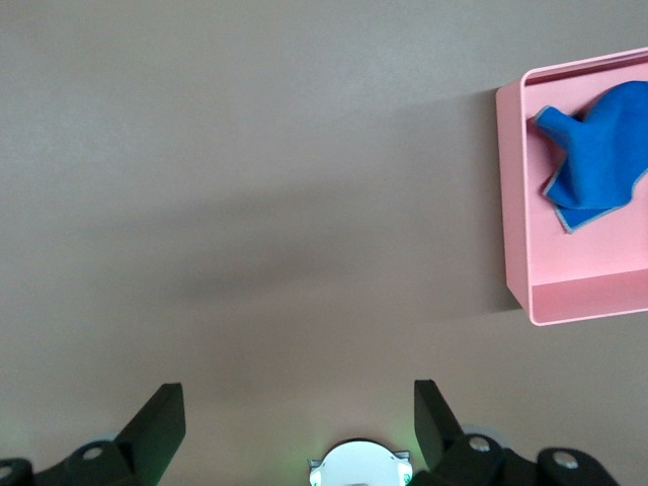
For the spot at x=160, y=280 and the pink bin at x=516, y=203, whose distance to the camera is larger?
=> The spot at x=160, y=280.
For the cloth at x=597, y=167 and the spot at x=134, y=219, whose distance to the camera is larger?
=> The spot at x=134, y=219.
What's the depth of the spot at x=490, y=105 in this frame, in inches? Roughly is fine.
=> 21 in.
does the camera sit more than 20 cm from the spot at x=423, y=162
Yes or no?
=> Yes.
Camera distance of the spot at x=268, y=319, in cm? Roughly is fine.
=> 64 cm.
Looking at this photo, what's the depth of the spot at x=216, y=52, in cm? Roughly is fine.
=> 53 cm.
